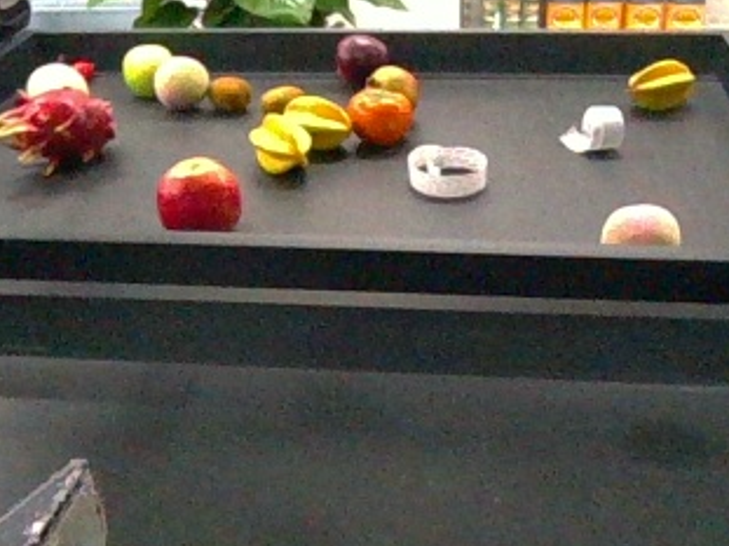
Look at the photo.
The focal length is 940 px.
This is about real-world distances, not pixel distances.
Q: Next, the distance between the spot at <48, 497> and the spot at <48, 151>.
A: 1181 millimeters
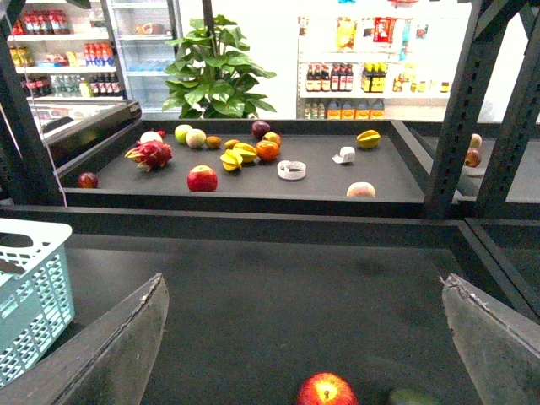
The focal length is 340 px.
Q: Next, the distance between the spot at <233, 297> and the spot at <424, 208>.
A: 501 millimeters
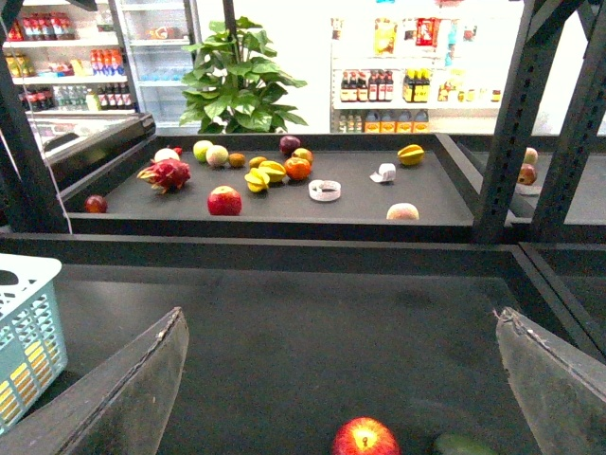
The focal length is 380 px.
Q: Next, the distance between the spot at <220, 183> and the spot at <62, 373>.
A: 769 millimeters
